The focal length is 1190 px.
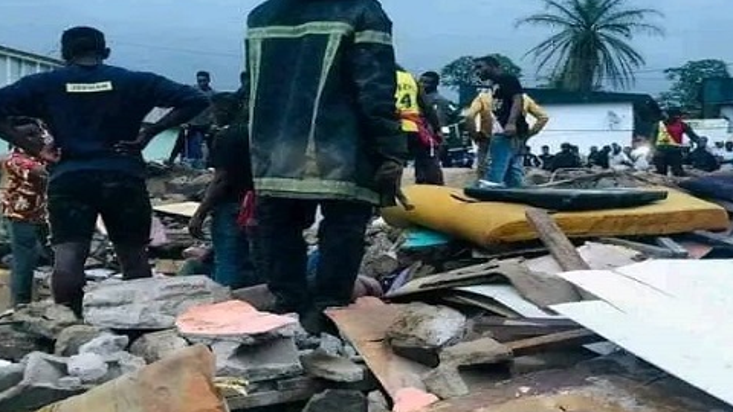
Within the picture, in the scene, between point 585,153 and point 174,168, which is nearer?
point 174,168

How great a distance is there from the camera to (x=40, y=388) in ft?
11.0

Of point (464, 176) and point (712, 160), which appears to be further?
point (712, 160)

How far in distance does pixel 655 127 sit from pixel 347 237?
10800mm

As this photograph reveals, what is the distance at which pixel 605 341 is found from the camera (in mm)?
3851

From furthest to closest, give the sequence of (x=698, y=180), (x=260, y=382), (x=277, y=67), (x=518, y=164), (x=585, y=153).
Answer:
(x=585, y=153), (x=518, y=164), (x=698, y=180), (x=277, y=67), (x=260, y=382)

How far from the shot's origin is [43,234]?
8856mm

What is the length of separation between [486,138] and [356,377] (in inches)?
259

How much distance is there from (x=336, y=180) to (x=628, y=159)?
14.8 meters

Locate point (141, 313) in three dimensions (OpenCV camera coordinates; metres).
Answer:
(-0.83, 0.40, 4.40)

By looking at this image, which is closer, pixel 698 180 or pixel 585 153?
pixel 698 180

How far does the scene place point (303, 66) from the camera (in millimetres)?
4632

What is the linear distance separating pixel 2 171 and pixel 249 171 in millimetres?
2803

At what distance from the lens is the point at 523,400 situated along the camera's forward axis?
3289mm

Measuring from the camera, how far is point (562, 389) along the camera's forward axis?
3.44 m

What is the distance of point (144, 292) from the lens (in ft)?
15.1

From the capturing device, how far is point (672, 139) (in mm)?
13516

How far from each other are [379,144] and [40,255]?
184 inches

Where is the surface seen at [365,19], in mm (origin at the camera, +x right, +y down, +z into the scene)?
(-3, -722, 4568)

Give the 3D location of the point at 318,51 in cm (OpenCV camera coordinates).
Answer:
(-19, -60, 458)

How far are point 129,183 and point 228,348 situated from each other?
5.38 feet

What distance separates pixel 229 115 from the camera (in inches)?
250

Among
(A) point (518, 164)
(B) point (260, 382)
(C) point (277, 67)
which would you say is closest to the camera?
(B) point (260, 382)
